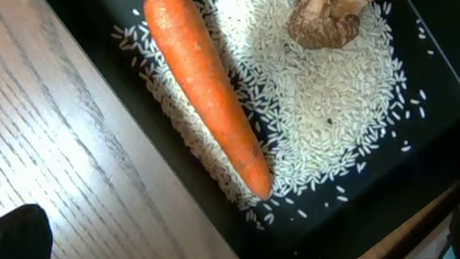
To separate the carrot from the gripper, is it good advice to move the carrot toward the camera image's right?
1. yes 2. no
2

If the gripper pulled the carrot sideways toward itself, which way would the carrot slide, left or right, from the camera's view?
1. right 2. left
1

